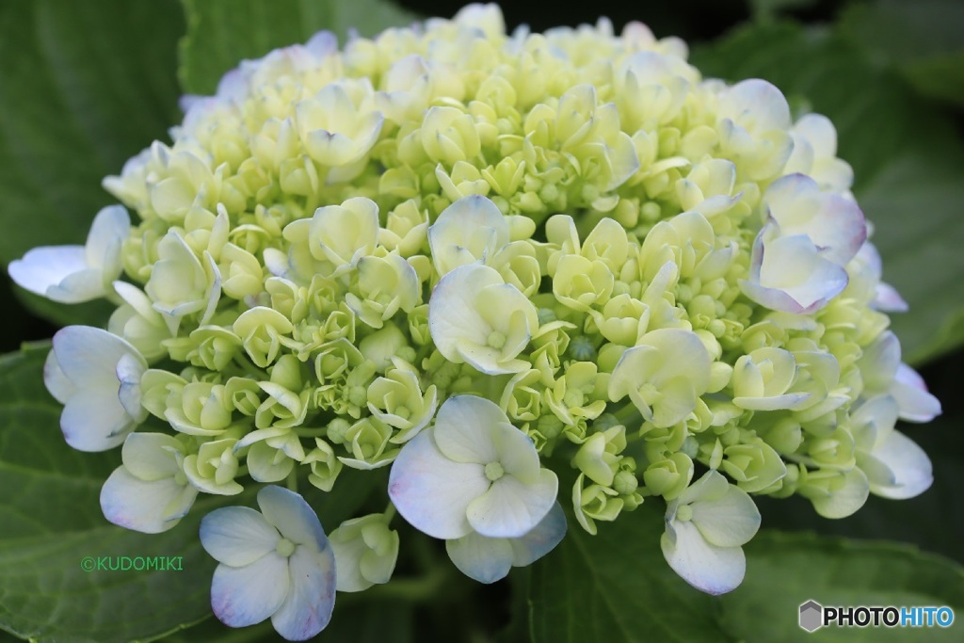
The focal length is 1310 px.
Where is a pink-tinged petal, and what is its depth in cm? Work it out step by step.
Pixel: (435, 488)
Edges: (405, 444), (467, 533)
Apparent size = sqrt((467 - 405)^2 + (533 - 444)^2) = 108 px
True size: about 1.8 cm
Distance = focal length * true size / apparent size = 1310 * 1.8 / 108 = 21.8 cm
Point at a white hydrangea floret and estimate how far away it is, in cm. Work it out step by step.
Pixel: (472, 474)
Edges: (393, 465), (558, 486)
Apparent size = sqrt((558 - 393)^2 + (486 - 465)^2) = 166 px
True size: about 2.8 cm
Distance = focal length * true size / apparent size = 1310 * 2.8 / 166 = 22.1 cm
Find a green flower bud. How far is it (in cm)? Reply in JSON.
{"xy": [214, 468], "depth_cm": 23.2}
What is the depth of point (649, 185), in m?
0.254
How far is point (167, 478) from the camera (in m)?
0.241
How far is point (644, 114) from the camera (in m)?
0.262
